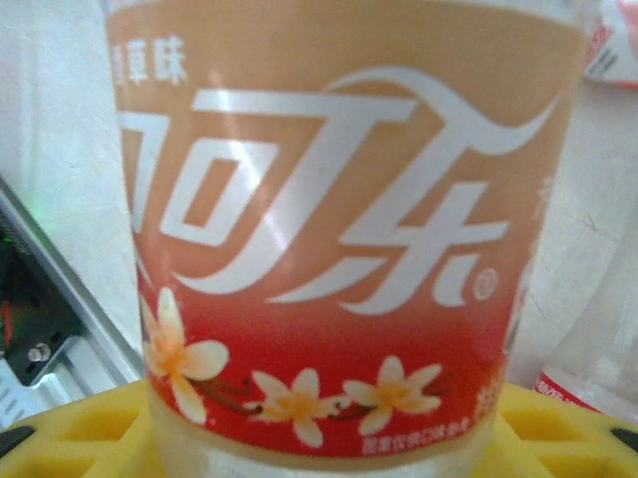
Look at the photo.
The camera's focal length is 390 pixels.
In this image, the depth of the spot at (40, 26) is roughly 30.7 centimetres.
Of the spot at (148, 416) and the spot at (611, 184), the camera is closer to the spot at (148, 416).
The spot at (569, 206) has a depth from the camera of 19.6 centimetres.
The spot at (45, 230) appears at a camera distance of 30.3 centimetres.
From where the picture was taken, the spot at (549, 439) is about 6.8 centimetres away.
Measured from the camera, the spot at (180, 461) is 6.0 centimetres away.
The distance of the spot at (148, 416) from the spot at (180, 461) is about 1.1 centimetres.
